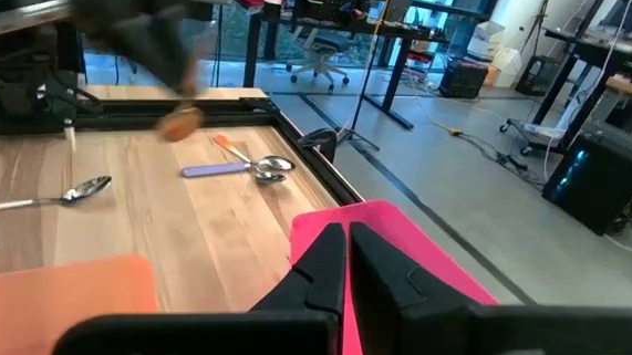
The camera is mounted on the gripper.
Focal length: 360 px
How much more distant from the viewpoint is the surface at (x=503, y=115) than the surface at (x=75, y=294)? 3.89 meters
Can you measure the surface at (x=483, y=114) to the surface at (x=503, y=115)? 0.29 meters
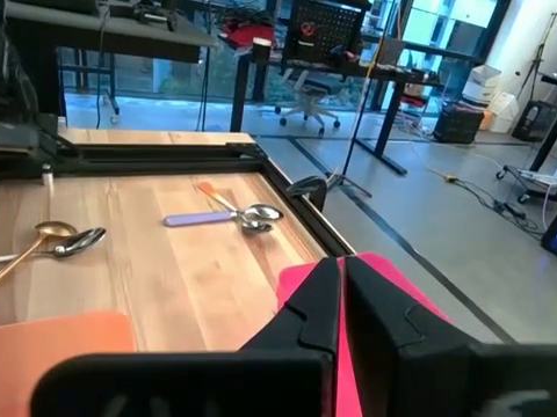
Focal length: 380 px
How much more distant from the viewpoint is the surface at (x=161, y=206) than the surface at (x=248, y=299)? 0.12 meters
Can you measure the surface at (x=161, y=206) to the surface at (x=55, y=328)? 0.27 meters
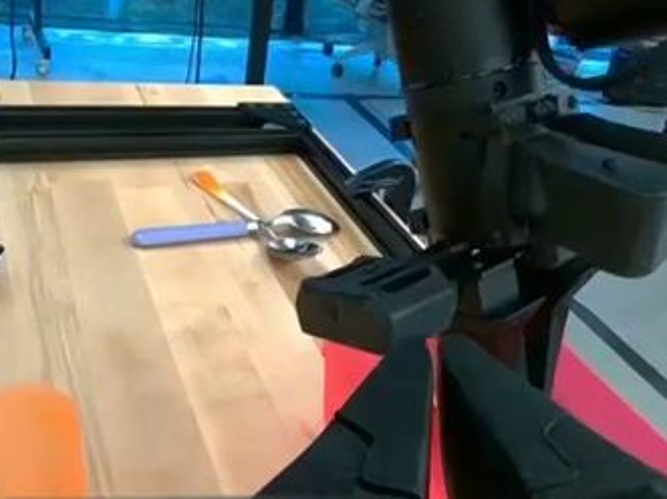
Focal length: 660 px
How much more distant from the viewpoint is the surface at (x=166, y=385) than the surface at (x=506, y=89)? 0.14 meters
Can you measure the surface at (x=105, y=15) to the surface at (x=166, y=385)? 3.50 meters
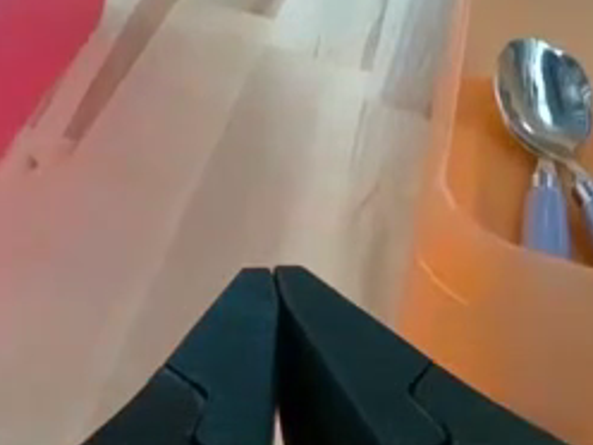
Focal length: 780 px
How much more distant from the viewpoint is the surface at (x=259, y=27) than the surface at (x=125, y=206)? 0.09 meters
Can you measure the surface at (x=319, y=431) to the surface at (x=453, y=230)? 0.09 meters
